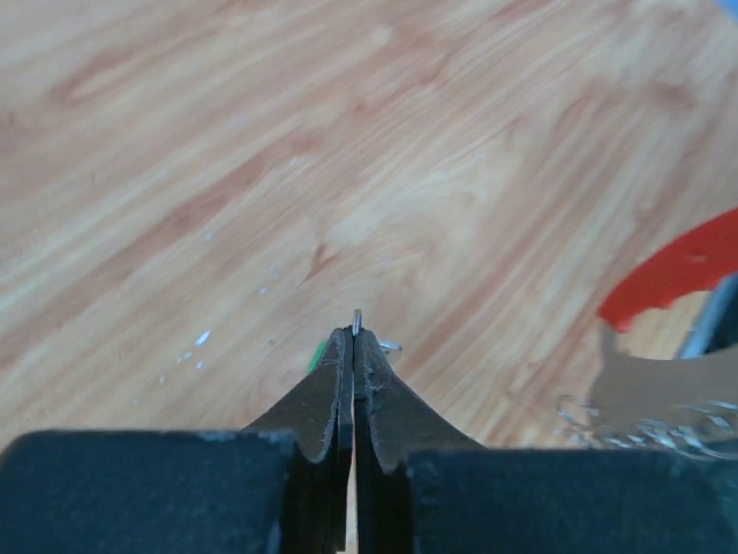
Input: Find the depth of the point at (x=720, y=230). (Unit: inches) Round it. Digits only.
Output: 8
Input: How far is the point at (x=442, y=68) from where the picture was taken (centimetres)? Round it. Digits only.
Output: 35
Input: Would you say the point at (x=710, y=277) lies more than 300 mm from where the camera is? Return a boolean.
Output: False
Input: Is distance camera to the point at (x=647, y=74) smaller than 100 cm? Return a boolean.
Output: True
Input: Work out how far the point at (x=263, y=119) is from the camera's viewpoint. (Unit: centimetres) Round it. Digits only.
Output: 29
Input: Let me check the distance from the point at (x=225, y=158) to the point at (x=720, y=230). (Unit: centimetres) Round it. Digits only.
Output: 24
